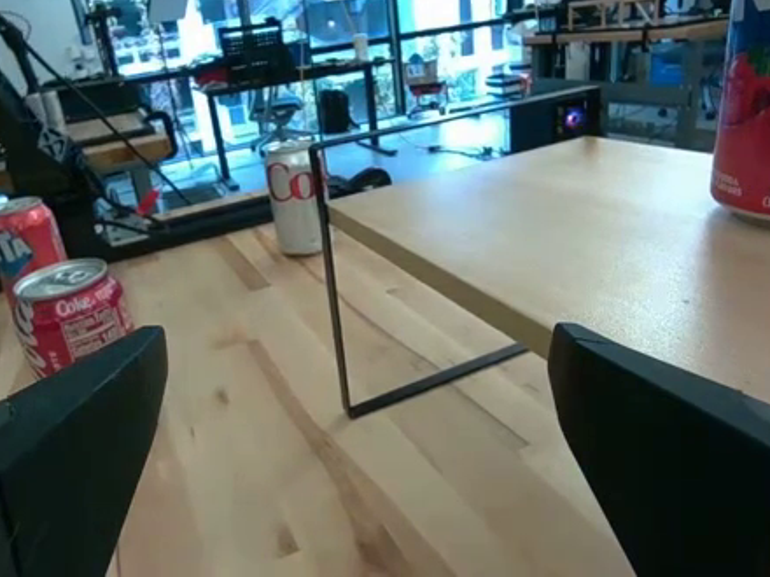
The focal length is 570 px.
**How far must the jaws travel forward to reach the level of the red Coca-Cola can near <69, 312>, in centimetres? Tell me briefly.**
Still 23.4 cm.

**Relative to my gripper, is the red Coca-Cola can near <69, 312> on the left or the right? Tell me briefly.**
Should be left.

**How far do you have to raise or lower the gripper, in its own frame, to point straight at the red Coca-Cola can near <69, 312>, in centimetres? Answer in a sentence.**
It's 10.5 cm down.

